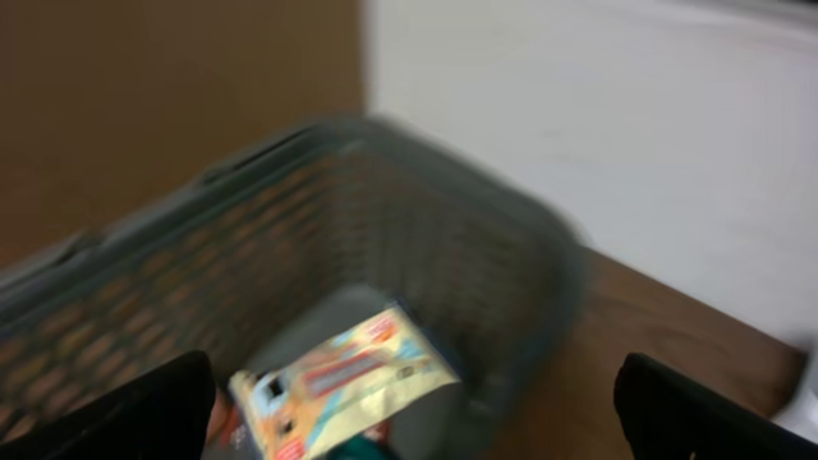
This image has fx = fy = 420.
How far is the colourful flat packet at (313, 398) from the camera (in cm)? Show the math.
True size ≈ 21.0 cm
Edges: (249, 428), (430, 345)
Apparent size = sqrt((430 - 249)^2 + (428 - 345)^2) = 199 px
Distance = focal length * true size / apparent size = 420 * 21.0 / 199 = 44.3 cm
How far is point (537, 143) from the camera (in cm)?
62.0
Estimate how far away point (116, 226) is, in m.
0.309
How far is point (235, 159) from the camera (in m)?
0.379
